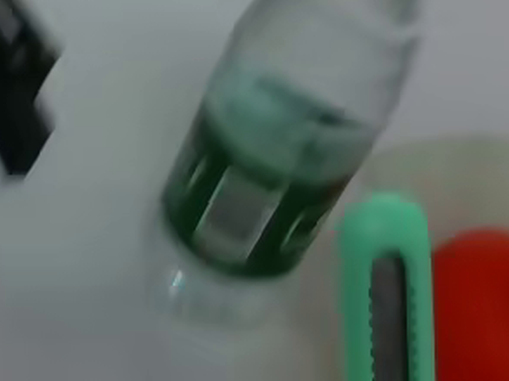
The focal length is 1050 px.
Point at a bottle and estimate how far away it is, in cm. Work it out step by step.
Position in the image: (309, 77)
Edges: (229, 45), (387, 121)
Size in the image = √((387 - 229)² + (121 - 45)²) = 175 px
Physical size ≈ 5.9 cm
Distance from the camera = focal length × physical size / size in the image = 1050 × 5.9 / 175 = 35.4 cm
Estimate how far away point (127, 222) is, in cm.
44.0
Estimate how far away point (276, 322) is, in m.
0.423
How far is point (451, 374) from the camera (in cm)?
38.6
